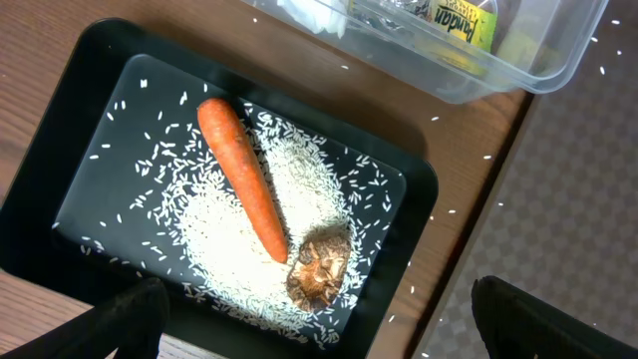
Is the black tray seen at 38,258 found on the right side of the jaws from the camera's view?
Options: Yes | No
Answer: No
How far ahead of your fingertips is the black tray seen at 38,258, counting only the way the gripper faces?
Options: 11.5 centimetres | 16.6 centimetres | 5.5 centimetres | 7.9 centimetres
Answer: 11.5 centimetres
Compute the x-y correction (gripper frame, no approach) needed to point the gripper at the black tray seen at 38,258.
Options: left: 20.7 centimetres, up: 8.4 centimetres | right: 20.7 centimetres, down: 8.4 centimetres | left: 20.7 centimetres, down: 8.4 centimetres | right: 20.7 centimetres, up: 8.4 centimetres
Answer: left: 20.7 centimetres, down: 8.4 centimetres
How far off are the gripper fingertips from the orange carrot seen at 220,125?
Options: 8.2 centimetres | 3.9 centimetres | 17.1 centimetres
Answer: 17.1 centimetres
